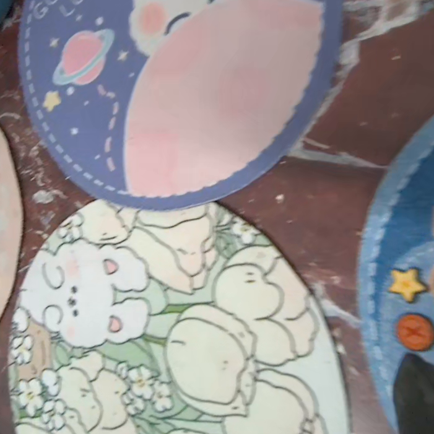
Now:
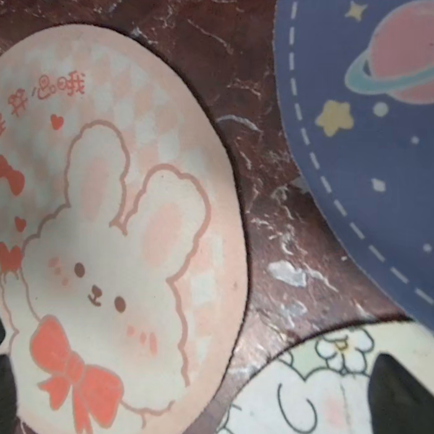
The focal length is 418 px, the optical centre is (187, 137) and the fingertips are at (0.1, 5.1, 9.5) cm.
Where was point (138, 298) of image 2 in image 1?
out of view
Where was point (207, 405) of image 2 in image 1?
[8, 298]
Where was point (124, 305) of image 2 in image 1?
out of view
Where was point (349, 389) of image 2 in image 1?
[75, 250]
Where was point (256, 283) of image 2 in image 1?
[27, 210]
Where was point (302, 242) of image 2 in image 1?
[47, 176]
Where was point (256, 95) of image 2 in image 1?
[16, 98]
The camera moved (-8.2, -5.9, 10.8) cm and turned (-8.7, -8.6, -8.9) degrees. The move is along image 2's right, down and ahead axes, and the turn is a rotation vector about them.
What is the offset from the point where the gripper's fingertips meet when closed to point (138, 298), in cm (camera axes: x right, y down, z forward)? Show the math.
Same point in image 1: out of view, so can't triangulate
Estimated depth ~ 17.0 cm
Right of the camera ~ -2.0 cm
Down from the camera ~ 6.1 cm
Offset = (right, down, depth) - fingertips = (-2.0, 6.1, 17.0) - (0.1, 5.1, 9.5) = (-2.1, 1.0, 7.5) cm
Between the fingers? no
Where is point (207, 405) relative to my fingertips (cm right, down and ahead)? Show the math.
Same point in image 1: (8, 298)
Lens distortion: small
Without the rotation = (8, 298) rotated by (8.7, 8.6, 8.9) degrees = (68, 201)
Parallax in y = 201 - 405 = -204 px
Pixels from centre = 201 - 137 = 64 px
Depth = (focal length * move down - pixels from centre * move ahead) / parallax = (418 * (-5.9) - 64 * 10.8) / (-204) = (-2466.2 - 691.2) / (-204) = -3157.4 / (-204) = 15.5 cm
Right of the camera ~ 0.7 cm
Down from the camera ~ 9.3 cm
Offset = (right, down, depth) - fingertips = (0.7, 9.3, 15.5) - (0.1, 5.1, 9.5) = (0.6, 4.2, 6.0) cm
Between the fingers? no
